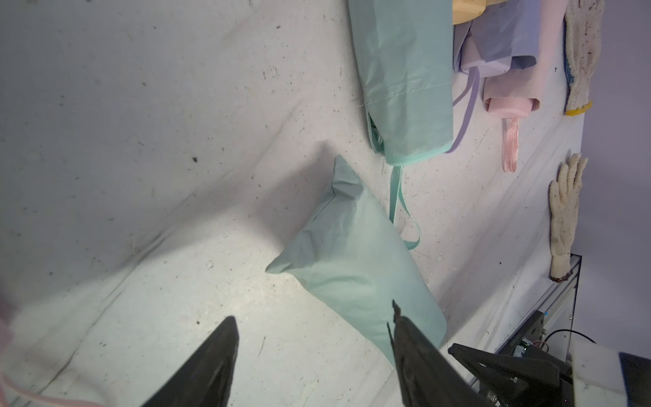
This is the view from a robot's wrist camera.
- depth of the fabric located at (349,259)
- about 0.135 m
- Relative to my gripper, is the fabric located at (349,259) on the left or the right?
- right
